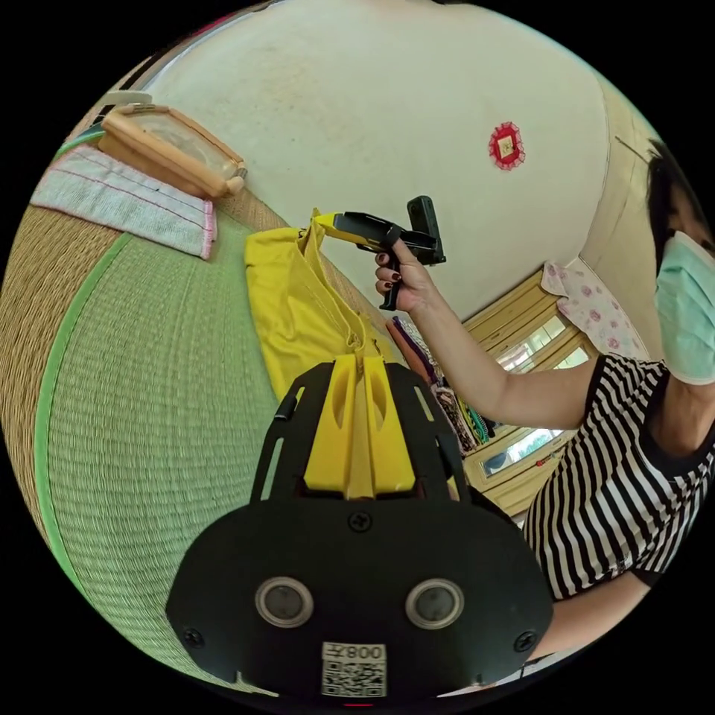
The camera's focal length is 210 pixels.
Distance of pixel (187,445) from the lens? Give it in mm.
162 mm
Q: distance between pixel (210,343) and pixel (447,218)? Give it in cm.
161.0 cm
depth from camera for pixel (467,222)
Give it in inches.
49.6 in
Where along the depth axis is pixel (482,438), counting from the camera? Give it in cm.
134.9 cm
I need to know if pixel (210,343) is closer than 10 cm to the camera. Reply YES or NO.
NO
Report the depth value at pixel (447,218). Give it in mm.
1201 mm
